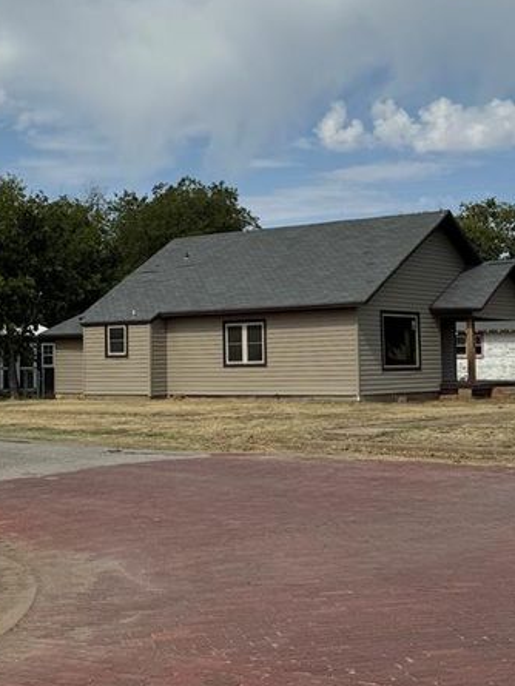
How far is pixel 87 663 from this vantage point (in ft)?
20.9

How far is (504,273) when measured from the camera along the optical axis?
3463 centimetres

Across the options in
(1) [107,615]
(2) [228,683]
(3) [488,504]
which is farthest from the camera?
(3) [488,504]

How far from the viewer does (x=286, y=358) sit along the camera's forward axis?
3284cm

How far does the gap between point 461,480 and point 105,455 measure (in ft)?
21.3

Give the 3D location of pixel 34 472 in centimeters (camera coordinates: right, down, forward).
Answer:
(-324, 189, 1575)

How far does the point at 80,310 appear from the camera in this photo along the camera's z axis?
45359 mm

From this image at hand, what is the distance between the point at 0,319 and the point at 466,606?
115 feet

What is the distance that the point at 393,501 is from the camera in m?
12.4

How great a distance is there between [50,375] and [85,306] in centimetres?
328

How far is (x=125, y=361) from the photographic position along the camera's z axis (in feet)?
119

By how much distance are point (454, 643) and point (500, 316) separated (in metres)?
30.0

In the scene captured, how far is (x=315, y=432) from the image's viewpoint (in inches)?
837

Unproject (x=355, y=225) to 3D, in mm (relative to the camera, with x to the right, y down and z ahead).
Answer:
(3265, -3908, 35778)

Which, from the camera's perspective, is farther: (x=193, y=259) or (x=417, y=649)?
(x=193, y=259)

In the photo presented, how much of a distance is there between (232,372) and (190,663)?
27.9 metres

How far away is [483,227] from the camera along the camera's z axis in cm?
6825

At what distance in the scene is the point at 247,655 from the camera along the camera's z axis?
6344 millimetres

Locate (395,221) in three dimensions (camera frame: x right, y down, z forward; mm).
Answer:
(4510, -3981, 35038)

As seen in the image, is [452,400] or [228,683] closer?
[228,683]

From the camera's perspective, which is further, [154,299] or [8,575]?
[154,299]

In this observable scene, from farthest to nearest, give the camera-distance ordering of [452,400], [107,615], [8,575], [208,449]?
[452,400], [208,449], [8,575], [107,615]

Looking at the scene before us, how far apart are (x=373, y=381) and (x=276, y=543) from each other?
72.3ft
